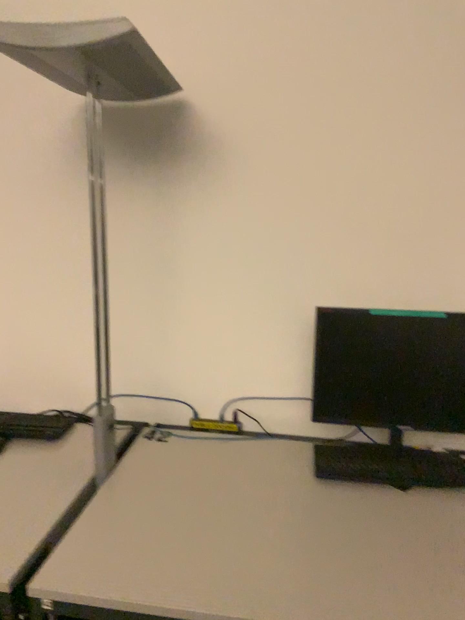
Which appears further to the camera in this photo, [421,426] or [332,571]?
[421,426]

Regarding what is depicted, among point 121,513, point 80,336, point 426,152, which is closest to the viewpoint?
point 121,513

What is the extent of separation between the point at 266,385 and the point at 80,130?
1127mm

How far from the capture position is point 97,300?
192 centimetres

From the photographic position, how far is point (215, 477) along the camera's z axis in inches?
60.0

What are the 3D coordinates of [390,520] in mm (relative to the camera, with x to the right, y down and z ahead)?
(413, 567, 1342)

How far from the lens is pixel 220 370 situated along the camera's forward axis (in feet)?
6.28

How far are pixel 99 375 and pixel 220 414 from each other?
1.71ft

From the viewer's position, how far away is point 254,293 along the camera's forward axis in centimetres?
183

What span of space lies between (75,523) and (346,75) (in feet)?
5.00

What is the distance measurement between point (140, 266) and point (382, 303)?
87 centimetres

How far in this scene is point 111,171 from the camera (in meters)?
1.82

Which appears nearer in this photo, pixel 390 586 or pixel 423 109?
pixel 390 586

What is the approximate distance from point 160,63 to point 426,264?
43.1 inches

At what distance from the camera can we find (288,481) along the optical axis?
4.94 ft

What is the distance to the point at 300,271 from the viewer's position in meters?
1.79

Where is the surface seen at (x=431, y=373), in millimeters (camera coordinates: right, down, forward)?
(594, 208, 1534)

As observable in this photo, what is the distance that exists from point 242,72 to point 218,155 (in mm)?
271

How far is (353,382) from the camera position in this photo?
1.57 metres

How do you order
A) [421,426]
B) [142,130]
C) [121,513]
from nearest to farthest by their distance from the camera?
[121,513]
[421,426]
[142,130]

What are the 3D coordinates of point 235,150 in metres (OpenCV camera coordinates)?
(0.01, -0.52, 1.74)

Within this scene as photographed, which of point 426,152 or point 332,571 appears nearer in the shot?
point 332,571

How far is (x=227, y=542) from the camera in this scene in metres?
1.24
